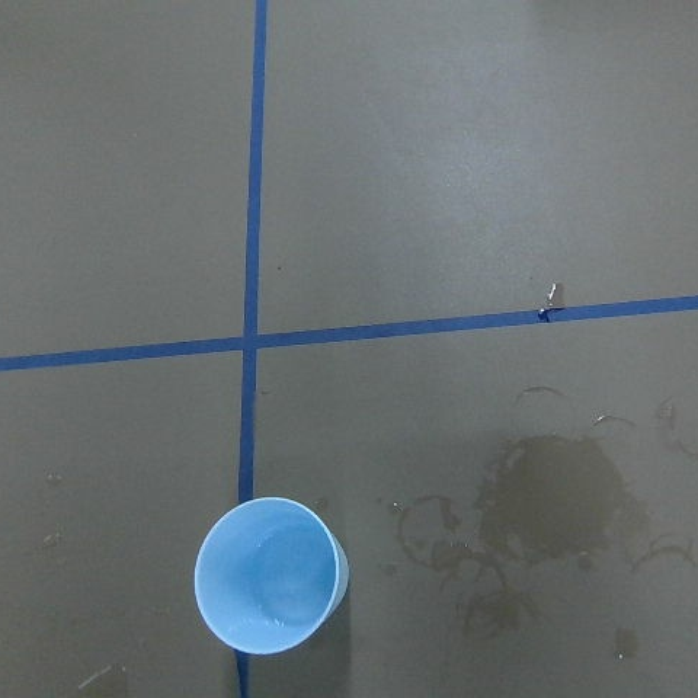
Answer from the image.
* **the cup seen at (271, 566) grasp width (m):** 0.091
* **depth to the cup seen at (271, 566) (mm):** 419
